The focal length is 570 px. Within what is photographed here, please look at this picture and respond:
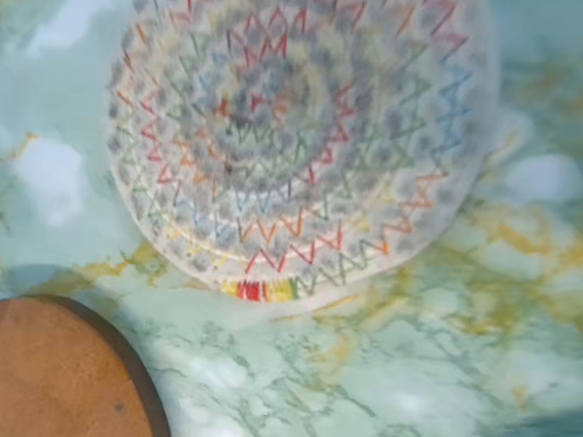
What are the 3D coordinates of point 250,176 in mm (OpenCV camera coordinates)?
(-12, -10, 164)

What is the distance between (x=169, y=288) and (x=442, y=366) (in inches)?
3.06

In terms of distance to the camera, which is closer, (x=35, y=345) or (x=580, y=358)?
(x=580, y=358)

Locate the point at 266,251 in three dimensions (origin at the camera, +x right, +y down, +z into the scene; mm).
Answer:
(-8, 9, 162)

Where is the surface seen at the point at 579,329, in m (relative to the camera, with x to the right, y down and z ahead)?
(0.062, 0.025, 0.151)

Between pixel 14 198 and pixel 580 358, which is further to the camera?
pixel 14 198

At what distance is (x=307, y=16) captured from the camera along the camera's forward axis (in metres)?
0.162

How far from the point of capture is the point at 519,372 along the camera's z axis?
0.153 meters

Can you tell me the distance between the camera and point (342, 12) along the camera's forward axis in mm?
160

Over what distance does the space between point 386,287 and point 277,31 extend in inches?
2.73

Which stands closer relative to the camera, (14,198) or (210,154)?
(210,154)

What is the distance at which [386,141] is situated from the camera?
0.513 ft

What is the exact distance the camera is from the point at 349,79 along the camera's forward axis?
160 millimetres

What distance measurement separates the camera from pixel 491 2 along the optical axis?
0.156m

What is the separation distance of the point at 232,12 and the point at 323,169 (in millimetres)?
48

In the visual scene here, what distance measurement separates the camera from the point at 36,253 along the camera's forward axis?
18.9cm

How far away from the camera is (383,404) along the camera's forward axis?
0.524 ft

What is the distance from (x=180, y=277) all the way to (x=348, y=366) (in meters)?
0.055

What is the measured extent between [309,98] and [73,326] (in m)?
0.096

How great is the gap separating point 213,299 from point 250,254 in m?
0.020

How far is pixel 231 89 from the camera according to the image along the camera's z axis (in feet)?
0.544
